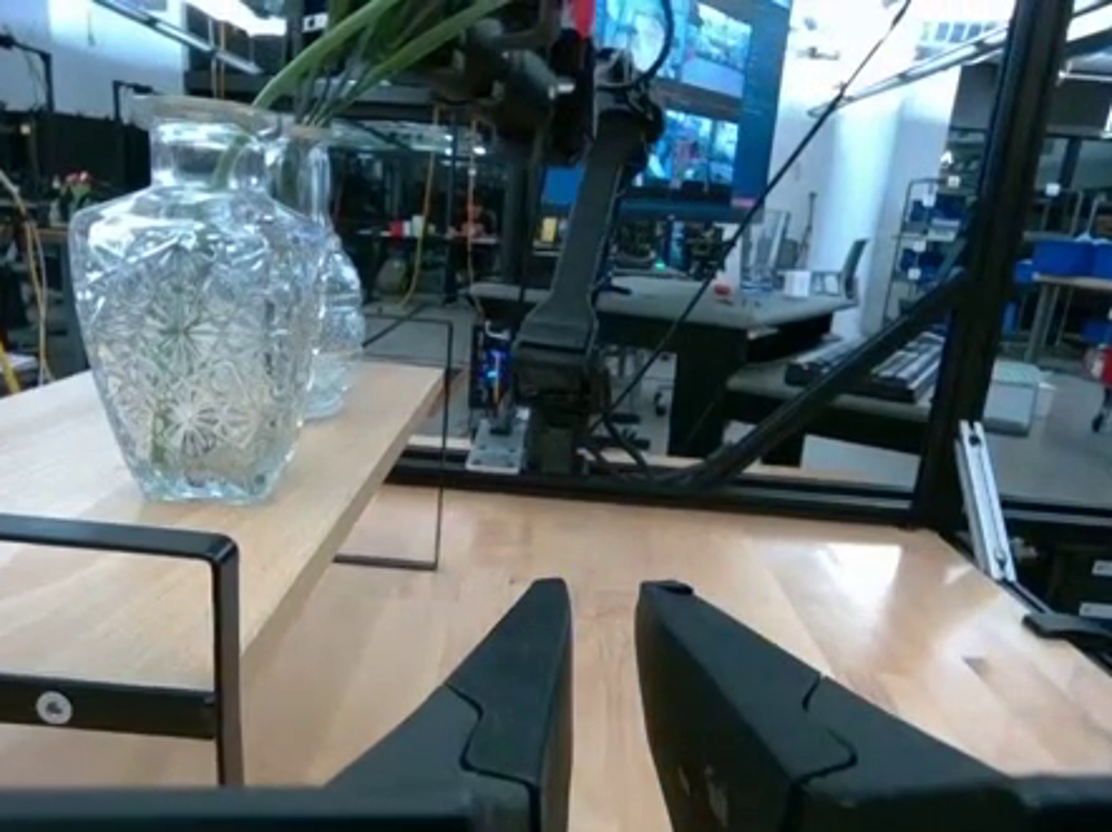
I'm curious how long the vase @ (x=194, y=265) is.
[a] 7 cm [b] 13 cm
b
